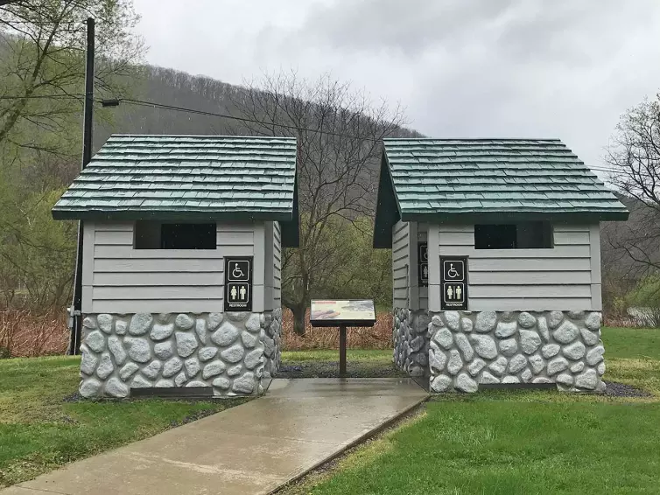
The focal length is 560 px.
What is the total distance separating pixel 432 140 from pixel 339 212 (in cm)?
1364

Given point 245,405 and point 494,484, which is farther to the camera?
point 245,405

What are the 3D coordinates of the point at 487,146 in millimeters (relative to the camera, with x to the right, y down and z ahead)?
(2820, -1814, 10094)

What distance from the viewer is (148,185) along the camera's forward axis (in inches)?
336

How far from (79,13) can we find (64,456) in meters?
16.8

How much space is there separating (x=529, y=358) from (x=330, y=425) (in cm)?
364

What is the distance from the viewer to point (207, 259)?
8234 millimetres

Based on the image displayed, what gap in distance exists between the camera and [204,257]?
823cm

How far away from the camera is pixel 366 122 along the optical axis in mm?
23672

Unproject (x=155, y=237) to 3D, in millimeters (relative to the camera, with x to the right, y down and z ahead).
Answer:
(-3117, -180, 10039)

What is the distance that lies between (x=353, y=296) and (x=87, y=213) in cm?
1827

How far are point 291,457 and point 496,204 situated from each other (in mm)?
5130

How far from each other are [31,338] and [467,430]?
14247 mm

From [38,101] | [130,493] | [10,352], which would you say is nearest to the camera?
[130,493]

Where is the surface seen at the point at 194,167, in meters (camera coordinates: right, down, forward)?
(-2.19, -1.30, 9.11)

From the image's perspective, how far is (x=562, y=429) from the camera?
6129 millimetres

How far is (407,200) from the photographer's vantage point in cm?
858

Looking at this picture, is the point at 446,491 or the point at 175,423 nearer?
the point at 446,491

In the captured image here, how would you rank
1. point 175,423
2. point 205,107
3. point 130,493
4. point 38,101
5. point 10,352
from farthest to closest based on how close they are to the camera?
point 205,107
point 38,101
point 10,352
point 175,423
point 130,493

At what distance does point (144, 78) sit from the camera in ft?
68.1

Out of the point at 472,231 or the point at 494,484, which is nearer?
the point at 494,484

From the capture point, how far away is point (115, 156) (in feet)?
30.3

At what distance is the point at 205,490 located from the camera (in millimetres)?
4285
